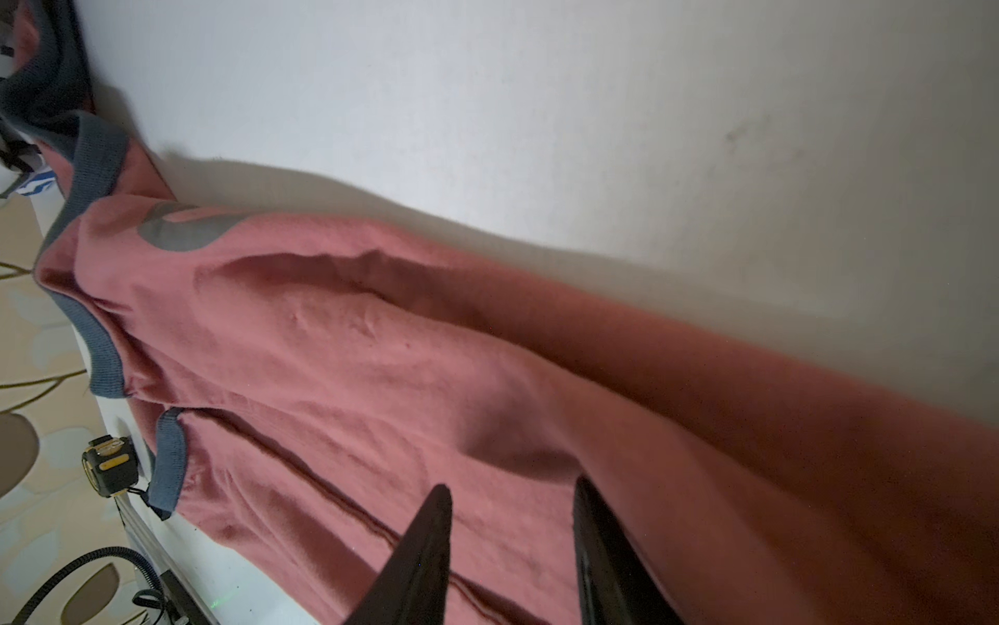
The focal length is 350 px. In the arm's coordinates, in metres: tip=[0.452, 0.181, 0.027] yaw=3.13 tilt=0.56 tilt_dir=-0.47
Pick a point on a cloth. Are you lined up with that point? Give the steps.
Cloth: pixel (366, 365)
Going straight down, the gripper lands at: (521, 482)
Offset right in the picture ~ -0.049 m
Offset up in the picture ~ 0.028 m
Picture right, in the arm's axes = (cos(yaw), sin(yaw)) = (cos(3.13), sin(3.13)) = (-1.000, 0.012)
Picture up, in the arm's axes = (-sin(yaw), cos(yaw)) = (-0.012, -1.000)
Move = offset right * picture right + offset up * picture up = -0.049 * (-1.000, 0.012) + 0.028 * (-0.012, -1.000) = (0.049, -0.029) m
Goal = tip + move = (0.452, 0.181) + (0.049, -0.029) = (0.501, 0.152) m
Distance to move = sqrt(0.049**2 + (-0.029)**2) = 0.057 m
Lined up (within 0.02 m)? 0.057 >= 0.02, so no
